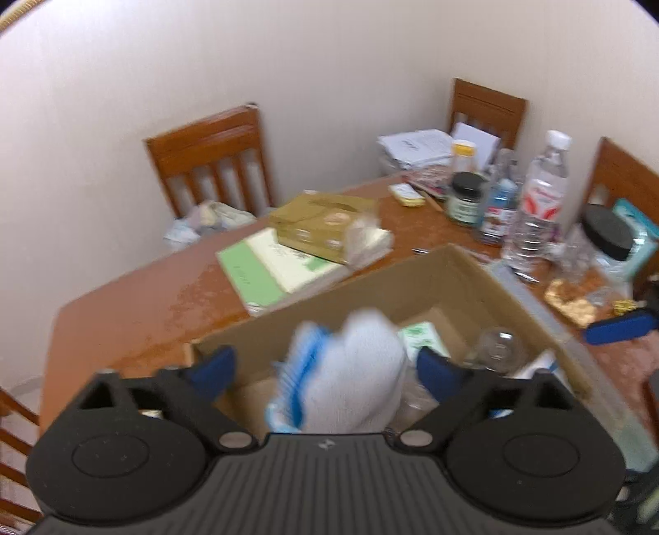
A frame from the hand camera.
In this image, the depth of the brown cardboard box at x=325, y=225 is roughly 15.9 inches.
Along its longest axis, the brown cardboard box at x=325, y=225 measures 5.8 inches.
